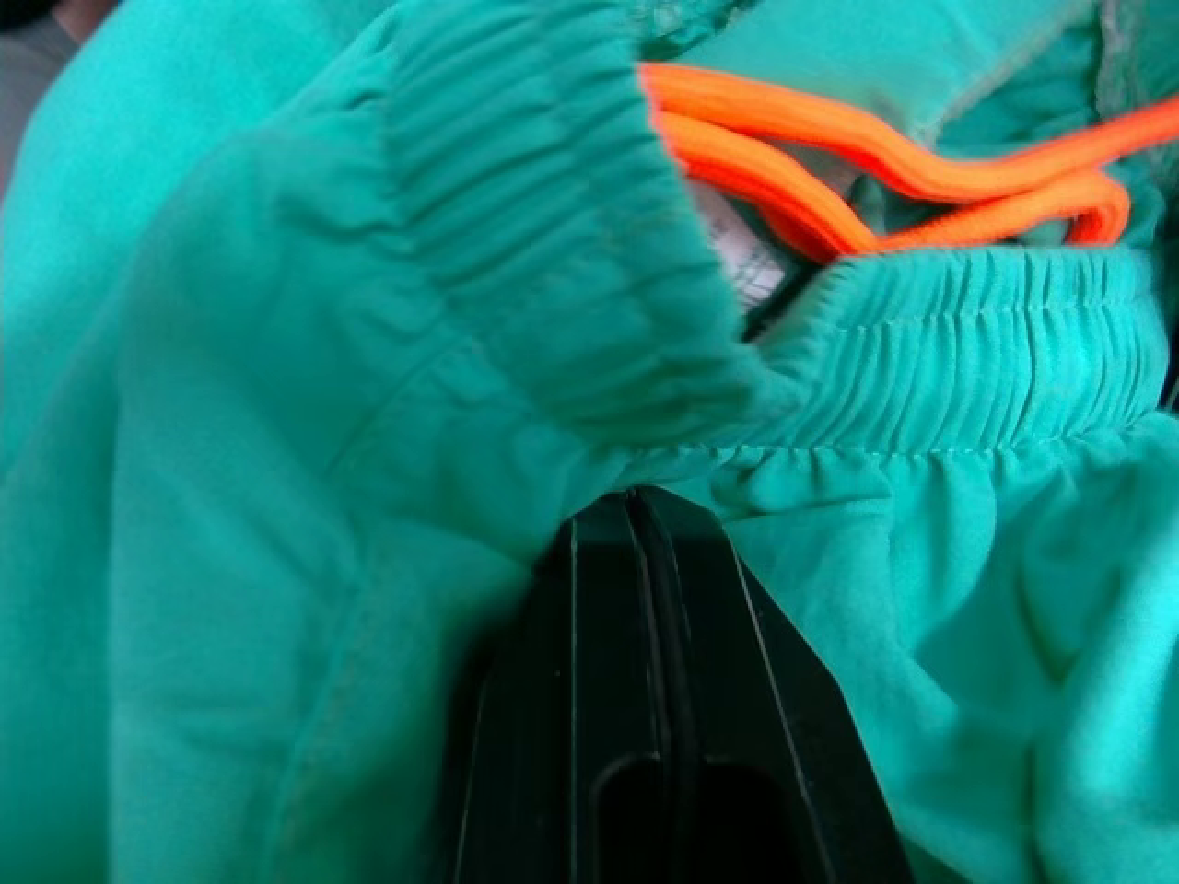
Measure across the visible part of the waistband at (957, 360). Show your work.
Real size ≈ 2.7 cm
Opposite edges: (955, 252), (960, 449)
Size in the image = sqrt((960 - 955)^2 + (449 - 252)^2) = 197 px
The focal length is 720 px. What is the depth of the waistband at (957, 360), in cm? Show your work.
Distance = focal length * real size / size in the image = 720 * 2.7 / 197 = 9.9 cm
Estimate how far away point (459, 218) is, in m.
0.072
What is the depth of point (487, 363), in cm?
7.6
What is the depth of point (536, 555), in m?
0.081
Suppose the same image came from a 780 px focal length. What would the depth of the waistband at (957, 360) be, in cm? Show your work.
Distance = focal length * real size / size in the image = 780 * 2.7 / 197 = 10.7 cm
